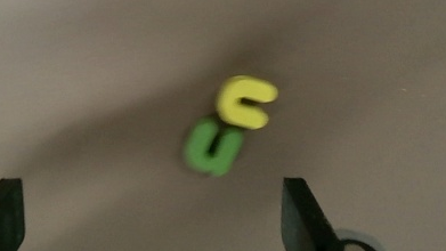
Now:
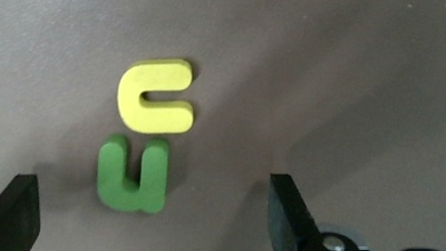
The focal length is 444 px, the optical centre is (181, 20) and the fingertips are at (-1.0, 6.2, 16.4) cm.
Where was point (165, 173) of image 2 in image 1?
[237, 151]
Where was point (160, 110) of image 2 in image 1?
[246, 111]
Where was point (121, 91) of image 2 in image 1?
[224, 93]
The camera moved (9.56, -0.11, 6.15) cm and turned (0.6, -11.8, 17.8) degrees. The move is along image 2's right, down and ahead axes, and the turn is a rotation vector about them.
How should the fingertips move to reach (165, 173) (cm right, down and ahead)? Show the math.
Same point in image 1: (237, 151)
Lens distortion: small
Without the rotation = (237, 151) rotated by (-0.6, 11.8, -17.8) degrees = (374, 124)
Disparity in x = 374 - 165 = 209 px
Pixels from centre = 374 - 181 = 193 px
Depth = (focal length * move right - pixels from centre * move ahead) / disparity = (444 * 9.56 - 193 * 6.15) / 209 = (4244.64 - 1186.95) / 209 = 3057.69 / 209 = 14.6 cm
Right of the camera = (x - centre x) * depth / focal length = (165 - 181) * 14.6 / 444 = -0.5 cm
Down from the camera = (y - centre y) * depth / focal length = (173 - 20) * 14.6 / 444 = 5.0 cm
Offset = (right, down, depth) - fingertips = (-0.5, 5.0, 14.6) - (-1.0, 6.2, 16.4) = (0.5, -1.2, -1.8) cm
Between the fingers? maybe
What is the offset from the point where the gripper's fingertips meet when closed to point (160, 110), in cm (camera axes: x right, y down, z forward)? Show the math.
Same point in image 1: (246, 111)
Lens distortion: small
Without the rotation = (246, 111) rotated by (-0.6, 11.8, -17.8) degrees = (370, 81)
Disparity in x = 370 - 160 = 210 px
Pixels from centre = 370 - 181 = 189 px
Depth = (focal length * move right - pixels from centre * move ahead) / disparity = (444 * 9.56 - 189 * 6.15) / 210 = (4244.64 - 1162.35) / 210 = 3082.29 / 210 = 14.7 cm
Right of the camera = (x - centre x) * depth / focal length = (160 - 181) * 14.7 / 444 = -0.7 cm
Down from the camera = (y - centre y) * depth / focal length = (110 - 20) * 14.7 / 444 = 3.0 cm
Offset = (right, down, depth) - fingertips = (-0.7, 3.0, 14.7) - (-1.0, 6.2, 16.4) = (0.3, -3.2, -1.7) cm
Between the fingers? no
